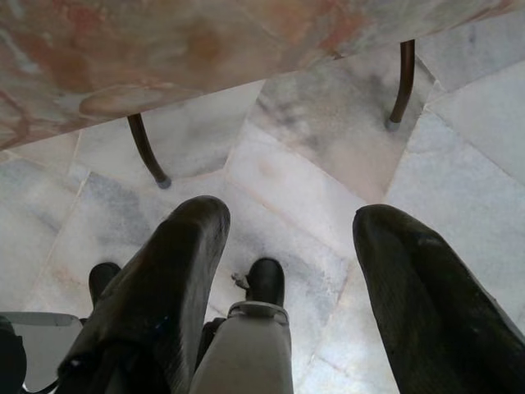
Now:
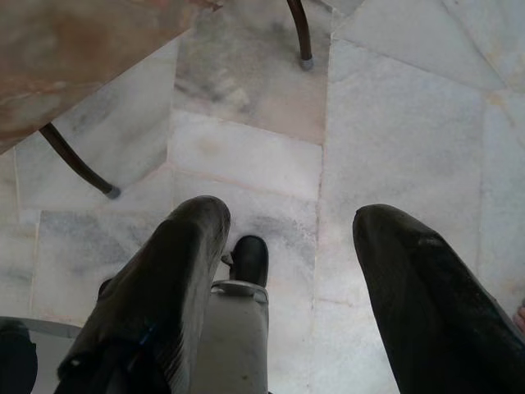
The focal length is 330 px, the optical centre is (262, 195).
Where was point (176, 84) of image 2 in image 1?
[259, 100]
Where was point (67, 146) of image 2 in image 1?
[142, 129]
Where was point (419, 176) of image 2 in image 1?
hidden
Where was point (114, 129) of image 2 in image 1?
[185, 120]
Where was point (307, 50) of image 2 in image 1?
[399, 112]
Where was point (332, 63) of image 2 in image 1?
[416, 133]
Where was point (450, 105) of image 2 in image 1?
[519, 217]
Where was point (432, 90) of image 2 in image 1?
[506, 196]
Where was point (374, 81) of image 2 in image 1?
[451, 166]
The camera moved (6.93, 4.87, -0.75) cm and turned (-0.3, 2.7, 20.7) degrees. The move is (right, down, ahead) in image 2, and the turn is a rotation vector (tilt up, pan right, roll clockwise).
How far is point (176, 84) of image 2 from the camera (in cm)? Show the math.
Same point in image 1: (259, 100)
Lens distortion: small
Without the rotation = (259, 100) rotated by (0.3, -2.7, -20.7) degrees = (210, 108)
Parallax in x = 210 - 176 = 34 px
Pixels from centre = 210 - 262 = -52 px
Depth = (focal length * move right - pixels from centre * move ahead) / parallax = (330 * 6.93 - (-52) * (-0.75)) / 34 = (2286.9 - 39) / 34 = 2247.9 / 34 = 66.1 cm
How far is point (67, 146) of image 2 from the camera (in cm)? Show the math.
Same point in image 1: (142, 129)
Lens distortion: small
Without the rotation = (142, 129) rotated by (0.3, -2.7, -20.7) degrees = (108, 176)
Parallax in x = 108 - 67 = 41 px
Pixels from centre = 108 - 262 = -154 px
Depth = (focal length * move right - pixels from centre * move ahead) / parallax = (330 * 6.93 - (-154) * (-0.75)) / 41 = (2286.9 - 115.5) / 41 = 2171.4 / 41 = 53.0 cm
